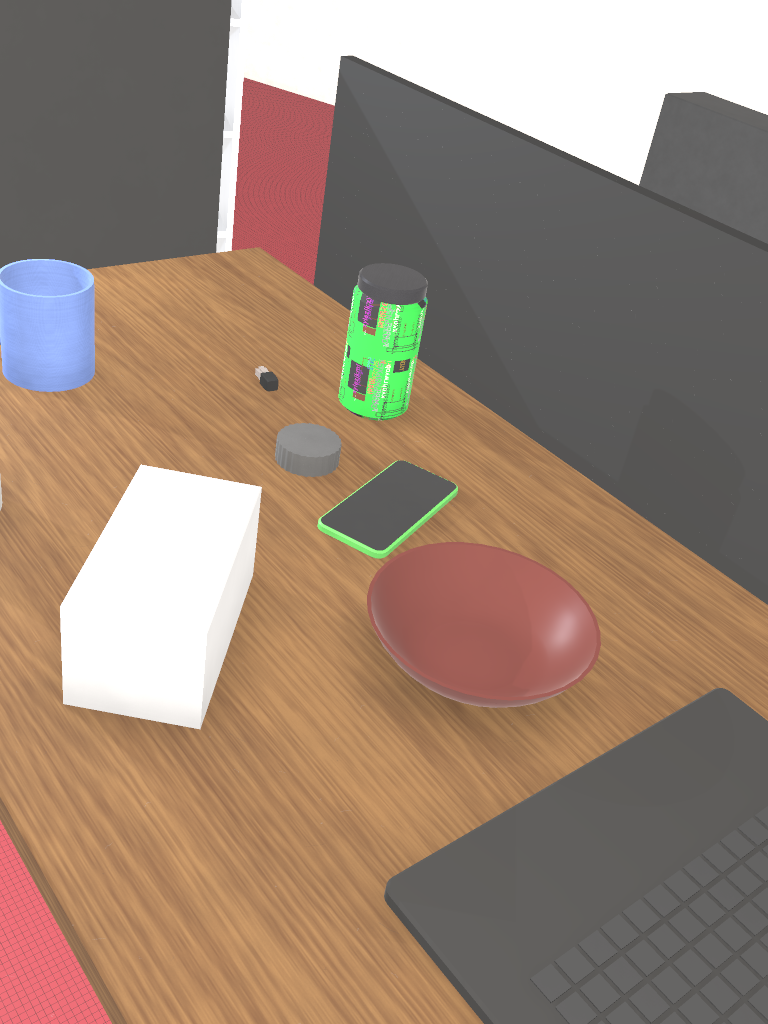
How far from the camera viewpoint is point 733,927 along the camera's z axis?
60.8 cm

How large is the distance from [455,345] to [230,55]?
4.829 ft

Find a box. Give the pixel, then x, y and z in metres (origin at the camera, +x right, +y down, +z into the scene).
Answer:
(160, 597), at (-0.141, 0.054, 0.658)

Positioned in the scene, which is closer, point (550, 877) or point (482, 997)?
point (482, 997)

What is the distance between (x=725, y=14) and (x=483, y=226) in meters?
3.10

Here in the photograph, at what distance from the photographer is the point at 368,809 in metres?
0.65

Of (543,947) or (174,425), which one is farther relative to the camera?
(174,425)

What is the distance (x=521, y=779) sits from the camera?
2.275 feet

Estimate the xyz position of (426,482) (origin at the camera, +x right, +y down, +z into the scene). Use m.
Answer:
(0.039, -0.027, 0.958)

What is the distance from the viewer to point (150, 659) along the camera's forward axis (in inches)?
25.79

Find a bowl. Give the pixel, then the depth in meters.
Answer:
(483, 624), 0.812 meters

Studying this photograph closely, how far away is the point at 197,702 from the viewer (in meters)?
0.67

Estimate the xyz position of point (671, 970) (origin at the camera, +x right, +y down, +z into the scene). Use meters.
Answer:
(0.159, 0.254, 0.579)

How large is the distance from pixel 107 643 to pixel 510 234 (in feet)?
2.36

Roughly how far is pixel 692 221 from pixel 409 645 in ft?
1.65

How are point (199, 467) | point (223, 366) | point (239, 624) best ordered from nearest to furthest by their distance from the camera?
point (239, 624), point (199, 467), point (223, 366)

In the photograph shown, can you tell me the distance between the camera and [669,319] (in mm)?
1028

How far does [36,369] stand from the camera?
98.9 cm

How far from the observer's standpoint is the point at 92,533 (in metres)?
0.84
